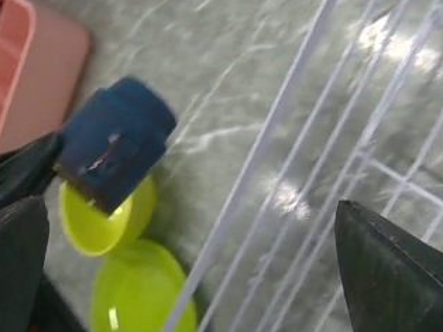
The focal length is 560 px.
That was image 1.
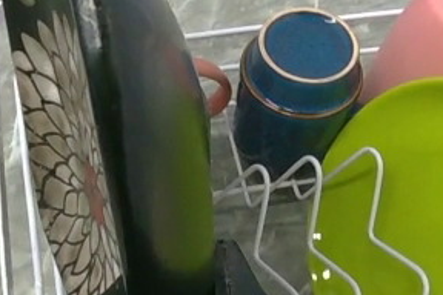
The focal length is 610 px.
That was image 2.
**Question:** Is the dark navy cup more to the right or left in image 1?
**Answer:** left

